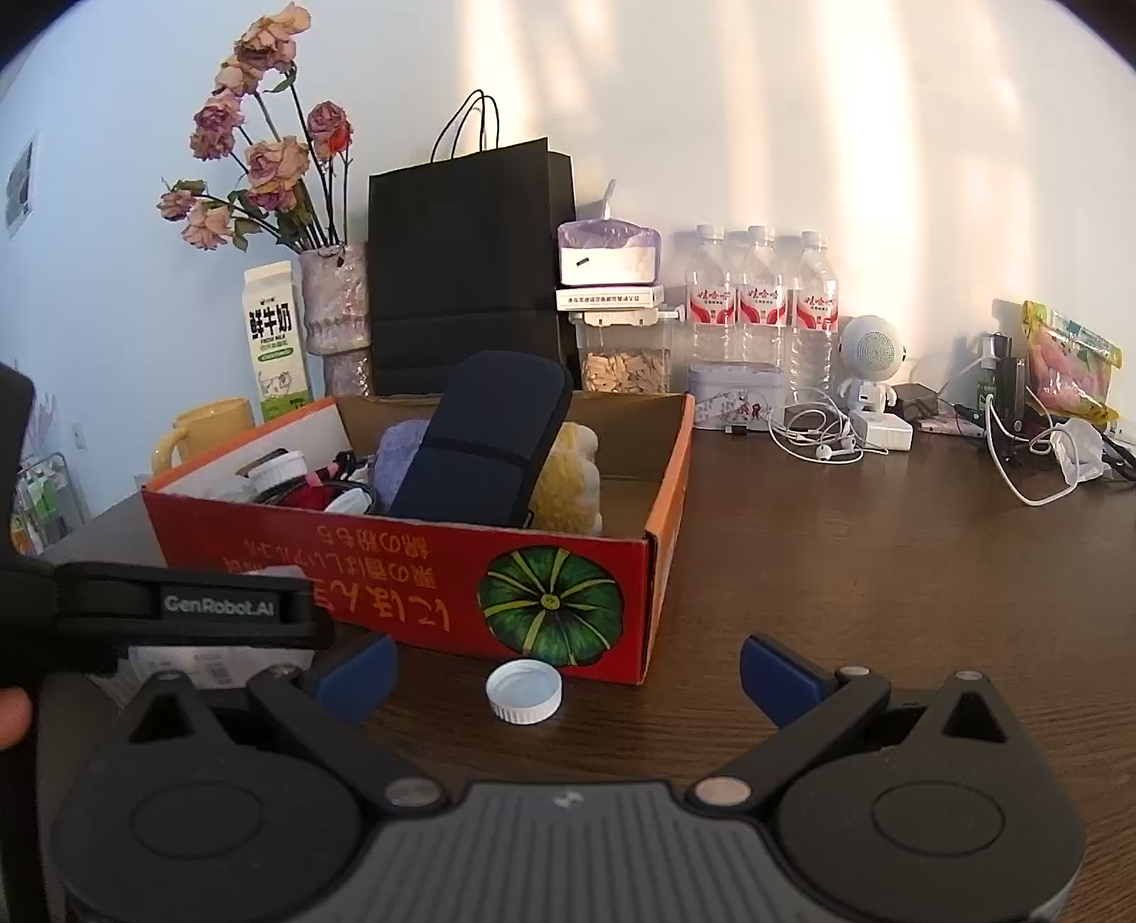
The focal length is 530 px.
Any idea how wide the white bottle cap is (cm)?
about 3 cm

